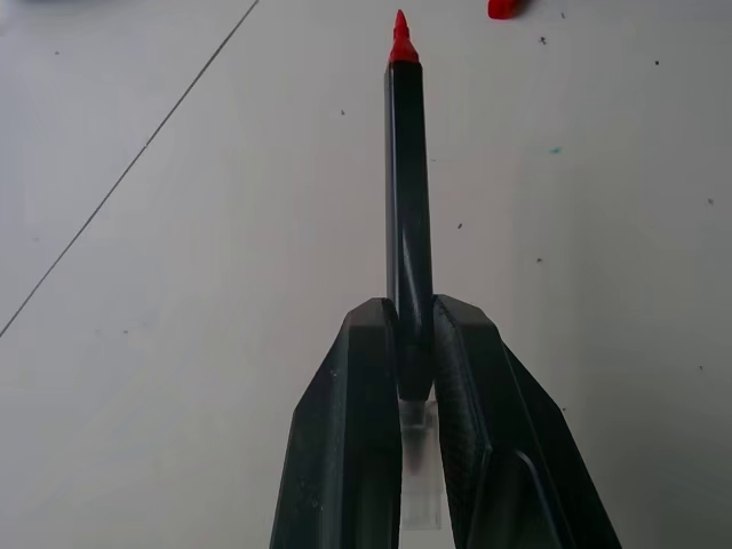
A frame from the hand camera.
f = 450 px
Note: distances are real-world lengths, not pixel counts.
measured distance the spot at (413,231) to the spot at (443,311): 0.8 in
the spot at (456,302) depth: 3.5 in
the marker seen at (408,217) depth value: 3.9 in
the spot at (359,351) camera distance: 2.8 in
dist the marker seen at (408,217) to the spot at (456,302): 0.9 in
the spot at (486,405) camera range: 2.5 in
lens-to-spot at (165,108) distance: 8.5 in
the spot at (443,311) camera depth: 3.3 in
